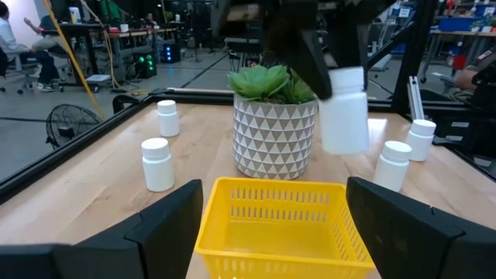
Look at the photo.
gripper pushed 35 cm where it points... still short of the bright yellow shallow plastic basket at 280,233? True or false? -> false
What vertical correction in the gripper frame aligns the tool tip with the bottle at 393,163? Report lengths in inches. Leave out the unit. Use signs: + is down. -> +3.6
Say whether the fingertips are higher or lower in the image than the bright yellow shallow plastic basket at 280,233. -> higher
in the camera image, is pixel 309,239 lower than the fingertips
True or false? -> true
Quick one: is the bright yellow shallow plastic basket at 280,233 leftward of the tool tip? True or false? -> false
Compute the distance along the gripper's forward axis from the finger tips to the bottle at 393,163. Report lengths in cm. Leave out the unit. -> 22.7
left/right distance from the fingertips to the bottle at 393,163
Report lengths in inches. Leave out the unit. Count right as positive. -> +7.6
